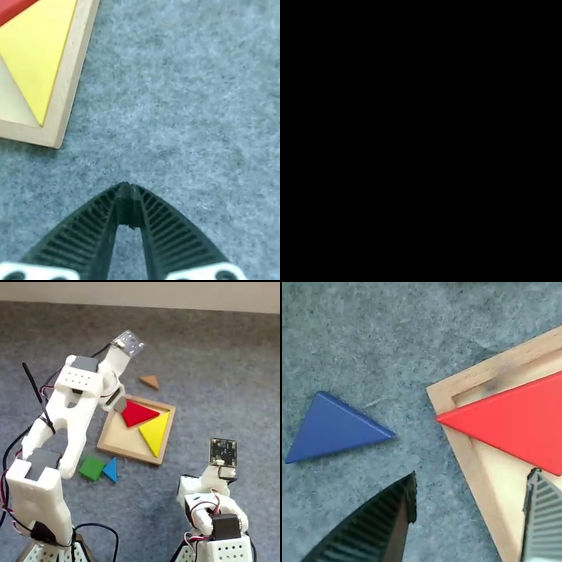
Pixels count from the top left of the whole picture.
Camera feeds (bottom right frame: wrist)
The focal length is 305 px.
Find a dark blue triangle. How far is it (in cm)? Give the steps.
Location: (332, 427)
Endpoints: (326, 392), (340, 450)
Span in pixels = √((340 − 326)² + (450 − 392)²) = 60 px
True span ≈ 3.2 cm
Distance = focal length × true span / span in pixels = 305 × 3.2 / 60 = 16.3 cm
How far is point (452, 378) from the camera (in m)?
0.151
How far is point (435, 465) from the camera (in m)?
0.169
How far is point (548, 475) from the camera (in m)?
0.161
